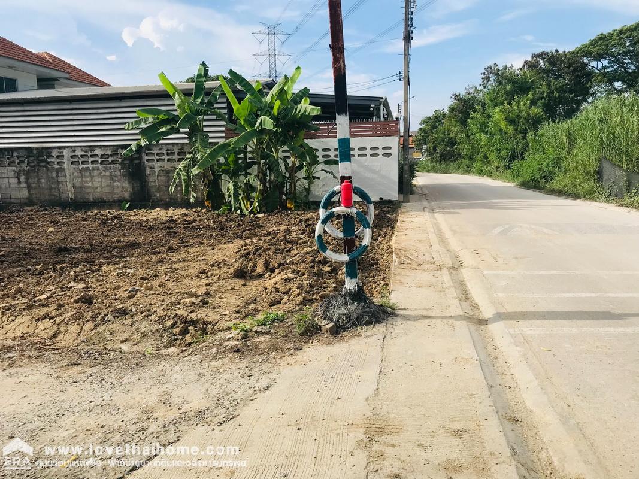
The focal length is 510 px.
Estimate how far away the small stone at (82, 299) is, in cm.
567.6
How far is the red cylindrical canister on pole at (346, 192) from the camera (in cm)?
488.3
